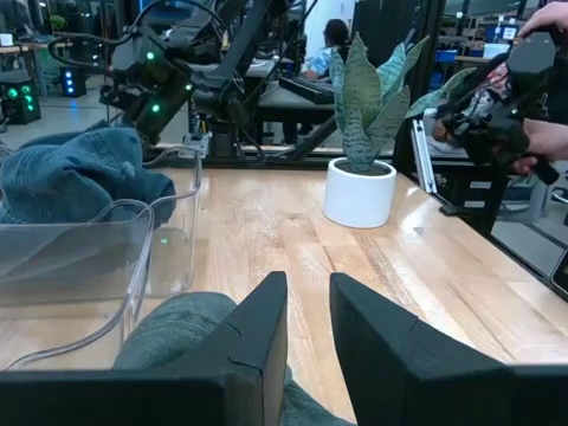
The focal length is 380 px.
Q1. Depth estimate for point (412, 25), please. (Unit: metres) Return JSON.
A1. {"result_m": 0.67}

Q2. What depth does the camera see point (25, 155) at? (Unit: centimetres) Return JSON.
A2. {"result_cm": 31}

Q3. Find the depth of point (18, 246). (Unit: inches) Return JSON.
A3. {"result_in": 12}

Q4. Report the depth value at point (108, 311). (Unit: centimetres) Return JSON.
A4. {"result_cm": 34}

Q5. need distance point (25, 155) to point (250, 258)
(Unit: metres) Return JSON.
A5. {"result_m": 0.25}

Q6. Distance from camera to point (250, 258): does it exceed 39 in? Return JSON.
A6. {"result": false}

